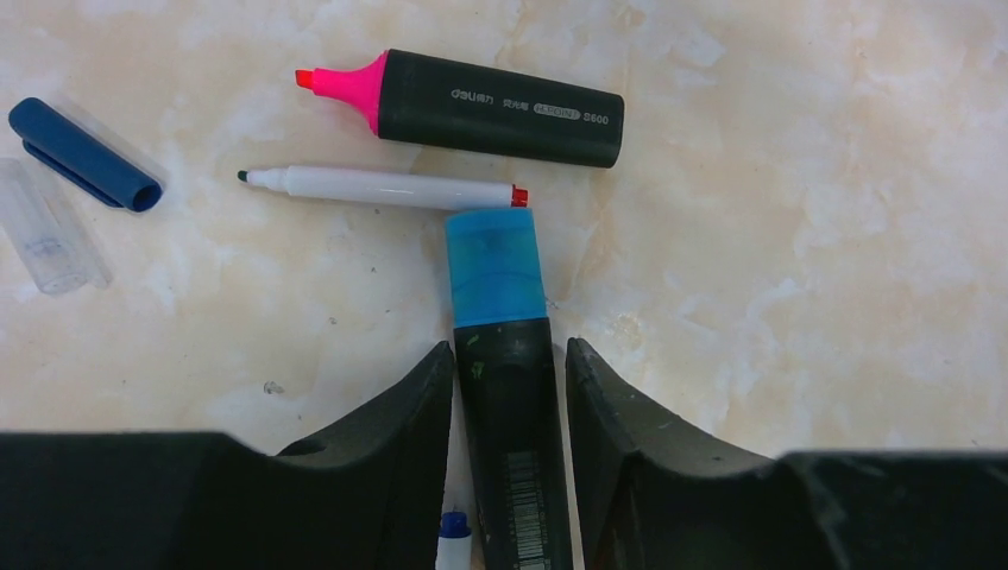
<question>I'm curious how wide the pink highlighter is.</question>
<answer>Maybe 2.5 centimetres.</answer>
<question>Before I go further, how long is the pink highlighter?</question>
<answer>It's 9.9 centimetres long.</answer>
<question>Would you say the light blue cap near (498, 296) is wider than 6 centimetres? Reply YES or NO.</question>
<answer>NO</answer>
